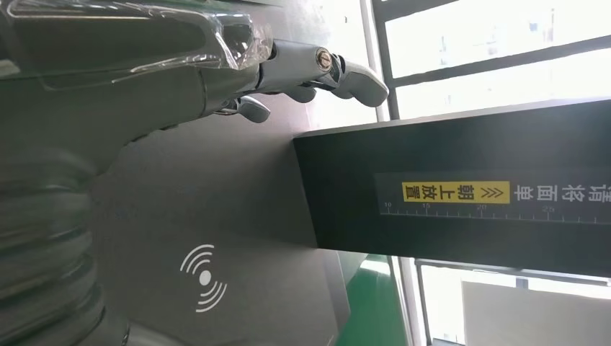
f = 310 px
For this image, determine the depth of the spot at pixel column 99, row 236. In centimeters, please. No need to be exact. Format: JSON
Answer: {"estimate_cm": 18}
